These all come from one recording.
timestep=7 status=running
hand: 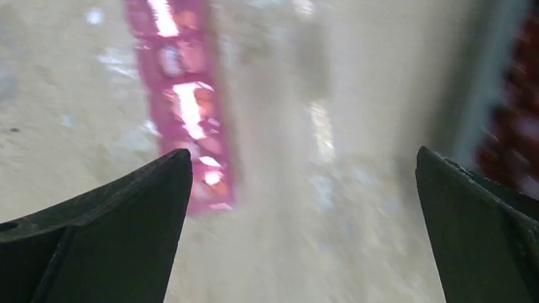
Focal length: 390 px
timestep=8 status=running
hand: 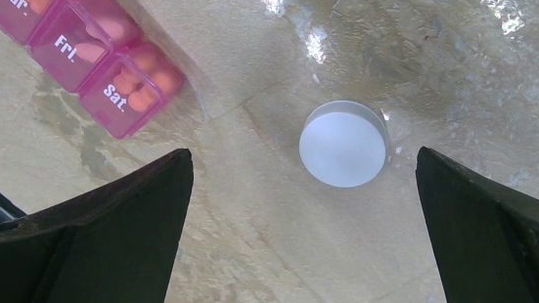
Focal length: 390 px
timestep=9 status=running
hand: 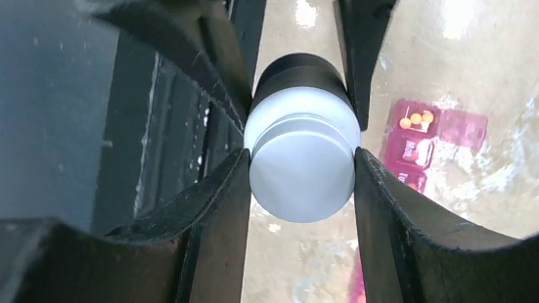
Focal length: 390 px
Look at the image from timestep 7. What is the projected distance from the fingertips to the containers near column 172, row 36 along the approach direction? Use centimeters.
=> 9
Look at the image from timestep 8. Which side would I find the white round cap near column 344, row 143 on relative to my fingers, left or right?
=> right
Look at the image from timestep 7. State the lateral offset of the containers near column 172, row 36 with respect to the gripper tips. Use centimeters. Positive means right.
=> -8
